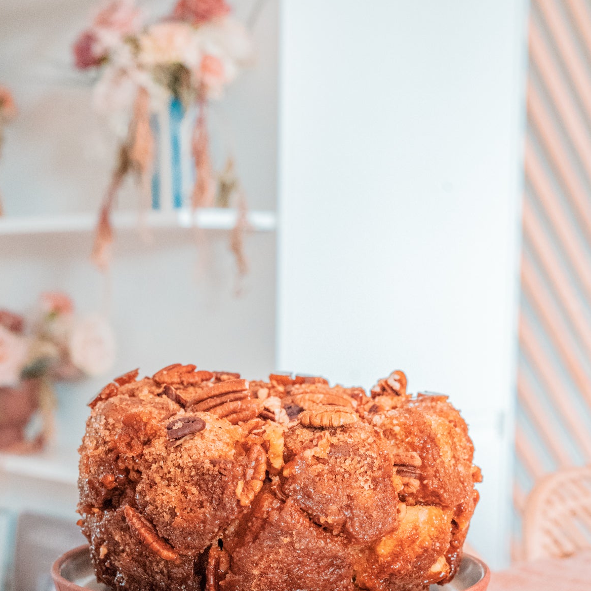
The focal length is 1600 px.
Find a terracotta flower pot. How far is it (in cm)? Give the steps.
Location: (14, 414)
Edges: (0, 449), (26, 381)
Size in pixels = sqrt((26 - 0)^2 + (449 - 381)^2) = 73 px
Real size ≈ 10.6 cm
Distance from the camera = focal length * real size / size in pixels = 1600 * 10.6 / 73 = 232.3 cm
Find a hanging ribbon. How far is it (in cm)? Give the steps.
Location: (125, 165)
Edges: (97, 267), (148, 92)
Size in pixels = sqrt((148 - 97)^2 + (267 - 92)^2) = 182 px
Real size ≈ 22.3 cm
Distance from the camera = focal length * real size / size in pixels = 1600 * 22.3 / 182 = 196.0 cm
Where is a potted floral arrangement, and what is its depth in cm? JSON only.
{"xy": [160, 90], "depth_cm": 193.3}
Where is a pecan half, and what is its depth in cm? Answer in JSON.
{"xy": [213, 577], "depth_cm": 100.4}
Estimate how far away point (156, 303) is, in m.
2.161
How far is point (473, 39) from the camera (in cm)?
213.6
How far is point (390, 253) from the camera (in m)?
2.057
